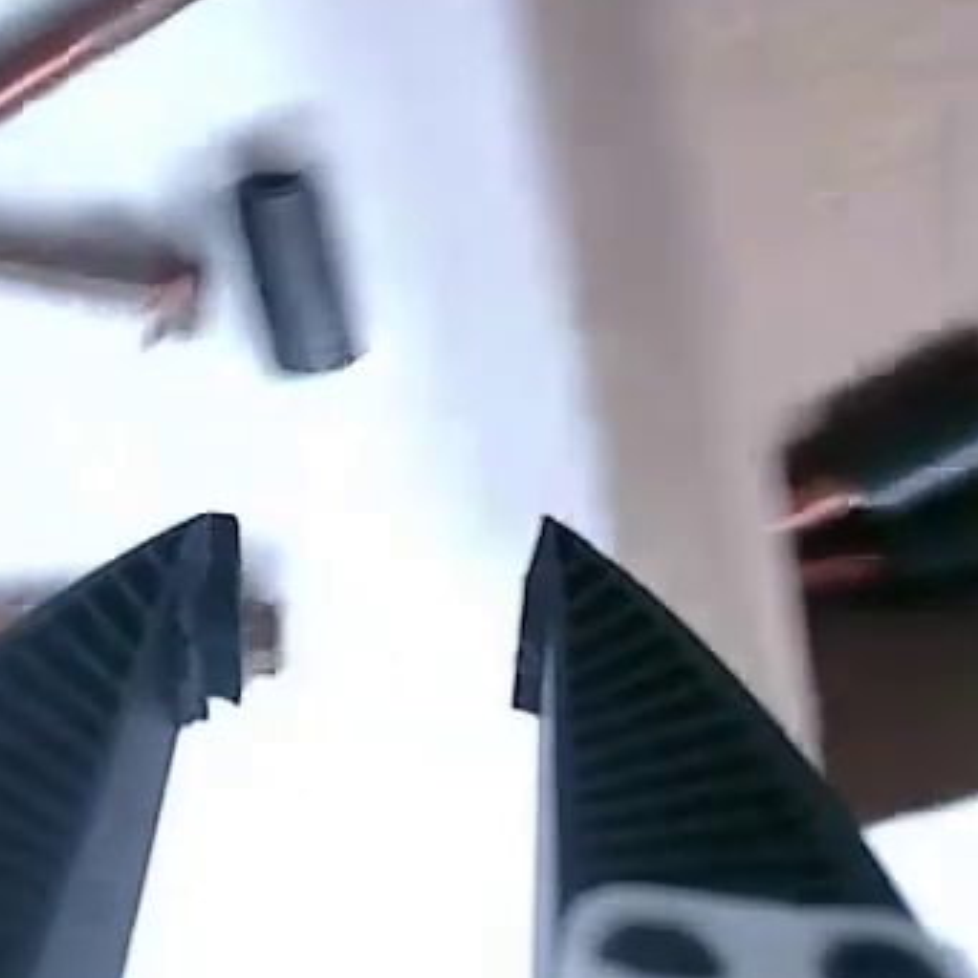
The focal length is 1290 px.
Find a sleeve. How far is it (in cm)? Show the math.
Position in the image: (293, 271)
Opposite edges: (269, 168), (320, 371)
Size in the image = sqrt((320 - 269)**2 + (371 - 168)**2) = 209 px
Actual size ~ 3.6 cm
Depth = focal length * actual size / size in the image = 1290 * 3.6 / 209 = 22.2 cm
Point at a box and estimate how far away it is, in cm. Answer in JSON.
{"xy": [815, 35], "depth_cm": 23.2}
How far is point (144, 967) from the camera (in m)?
0.268
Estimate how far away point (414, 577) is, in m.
0.251
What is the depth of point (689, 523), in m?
0.229
